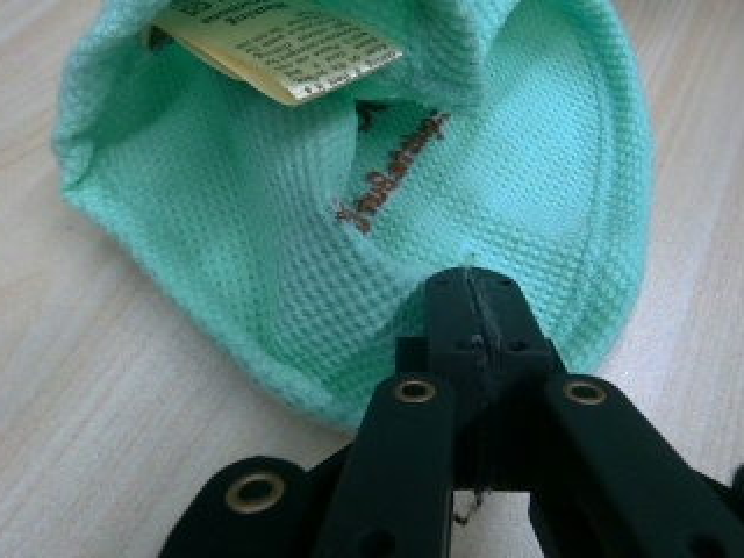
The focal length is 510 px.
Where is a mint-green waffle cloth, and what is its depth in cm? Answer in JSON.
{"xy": [215, 175], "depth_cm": 9.9}
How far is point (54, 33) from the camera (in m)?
0.131
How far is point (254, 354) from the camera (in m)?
0.088
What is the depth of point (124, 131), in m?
0.098
